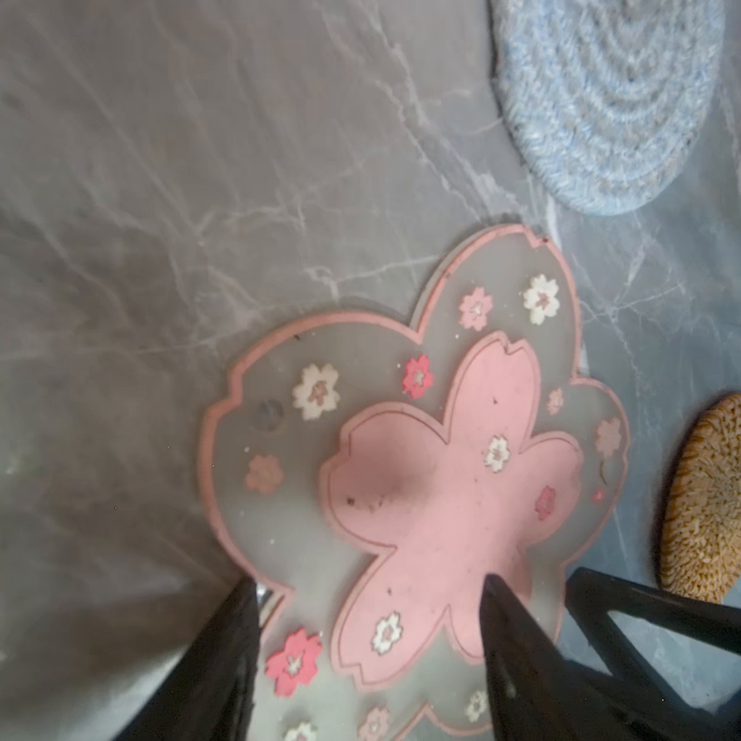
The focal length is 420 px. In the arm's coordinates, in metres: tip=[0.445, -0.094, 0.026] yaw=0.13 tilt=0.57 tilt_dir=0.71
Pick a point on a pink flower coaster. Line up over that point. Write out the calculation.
Pink flower coaster: at (415, 459)
Where the gripper would land: (340, 567)
Offset right in the picture ≈ 0.022 m
Offset up in the picture ≈ 0.023 m
Picture right, in the arm's axes = (cos(yaw), sin(yaw)) = (cos(0.13), sin(0.13)) = (0.992, 0.130)
Picture up, in the arm's axes = (-sin(yaw), cos(yaw)) = (-0.130, 0.992)
Move = offset right * picture right + offset up * picture up = 0.022 * (0.992, 0.130) + 0.023 * (-0.130, 0.992) = (0.019, 0.026) m
New position = tip + move = (0.445, -0.094) + (0.019, 0.026) = (0.464, -0.068) m
Distance to move = sqrt(0.019^2 + 0.026^2) = 0.032 m
Lined up to begin with (within 0.02 m)? 0.032 >= 0.02, so no
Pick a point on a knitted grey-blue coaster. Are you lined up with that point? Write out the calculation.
Knitted grey-blue coaster: at (605, 68)
Where the gripper would land: (340, 567)
Offset right in the picture ≈ 0.084 m
Offset up in the picture ≈ 0.124 m
Picture right, in the arm's axes = (cos(yaw), sin(yaw)) = (cos(0.13), sin(0.13)) = (0.992, 0.130)
Picture up, in the arm's axes = (-sin(yaw), cos(yaw)) = (-0.130, 0.992)
Move = offset right * picture right + offset up * picture up = 0.084 * (0.992, 0.130) + 0.124 * (-0.130, 0.992) = (0.067, 0.134) m
New position = tip + move = (0.445, -0.094) + (0.067, 0.134) = (0.512, 0.040) m
Distance to move = sqrt(0.067^2 + 0.134^2) = 0.150 m
Lined up (within 0.02 m)? 0.150 >= 0.02, so no
